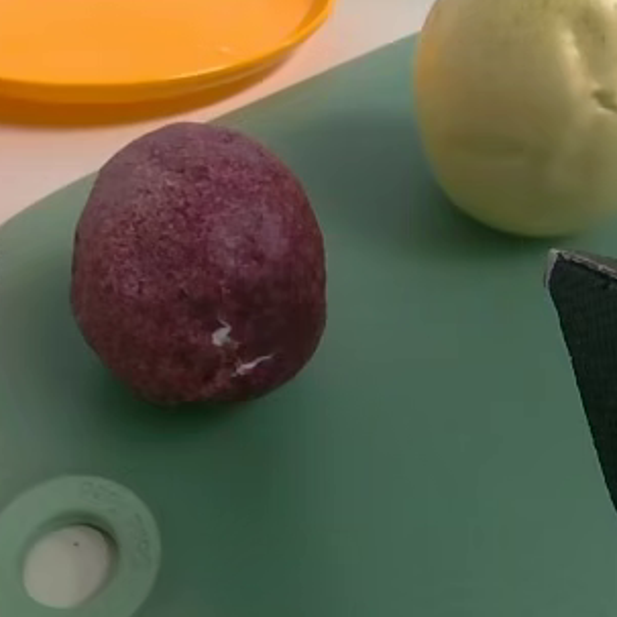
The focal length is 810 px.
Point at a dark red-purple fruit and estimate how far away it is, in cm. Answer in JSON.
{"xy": [200, 245], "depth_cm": 15.2}
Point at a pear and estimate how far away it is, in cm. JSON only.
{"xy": [561, 51], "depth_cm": 18.2}
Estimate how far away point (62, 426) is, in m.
0.176
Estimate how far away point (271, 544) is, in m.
0.154
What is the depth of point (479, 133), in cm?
19.6
